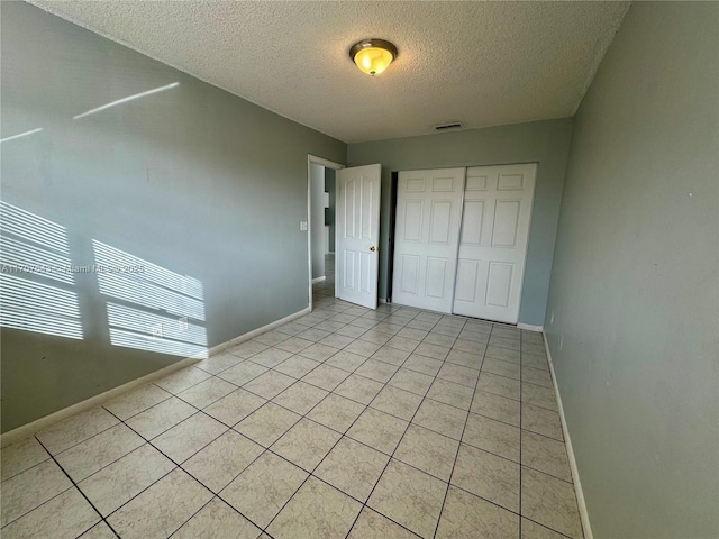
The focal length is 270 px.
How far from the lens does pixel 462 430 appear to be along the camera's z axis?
69.1 inches

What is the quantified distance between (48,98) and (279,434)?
96.5 inches

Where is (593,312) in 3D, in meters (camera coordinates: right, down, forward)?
(1.26, 0.23, 1.45)

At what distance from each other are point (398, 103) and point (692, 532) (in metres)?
3.11

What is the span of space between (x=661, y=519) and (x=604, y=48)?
247 cm

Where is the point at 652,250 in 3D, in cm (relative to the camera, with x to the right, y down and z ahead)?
(101, -6, 93)

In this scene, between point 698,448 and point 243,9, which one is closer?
point 698,448

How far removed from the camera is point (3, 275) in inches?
59.2

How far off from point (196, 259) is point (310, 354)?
1382 millimetres

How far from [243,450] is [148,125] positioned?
7.76 feet

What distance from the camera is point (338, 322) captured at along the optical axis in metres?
3.54

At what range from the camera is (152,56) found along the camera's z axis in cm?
200

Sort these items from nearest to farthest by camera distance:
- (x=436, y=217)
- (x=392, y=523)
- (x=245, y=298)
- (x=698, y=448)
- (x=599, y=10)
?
(x=698, y=448), (x=392, y=523), (x=599, y=10), (x=245, y=298), (x=436, y=217)

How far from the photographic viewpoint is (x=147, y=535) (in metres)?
1.15

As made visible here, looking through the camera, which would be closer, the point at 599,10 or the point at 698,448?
the point at 698,448

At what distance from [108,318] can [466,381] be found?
9.19ft

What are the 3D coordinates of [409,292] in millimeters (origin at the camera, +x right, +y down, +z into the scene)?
(778, 359, 4195)

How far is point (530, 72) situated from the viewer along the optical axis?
2080mm

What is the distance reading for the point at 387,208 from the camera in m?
4.13

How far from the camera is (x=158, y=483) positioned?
1.37 metres

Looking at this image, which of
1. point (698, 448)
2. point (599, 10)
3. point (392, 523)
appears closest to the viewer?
point (698, 448)

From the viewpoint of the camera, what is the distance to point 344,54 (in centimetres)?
191

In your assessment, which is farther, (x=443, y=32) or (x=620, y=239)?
(x=443, y=32)
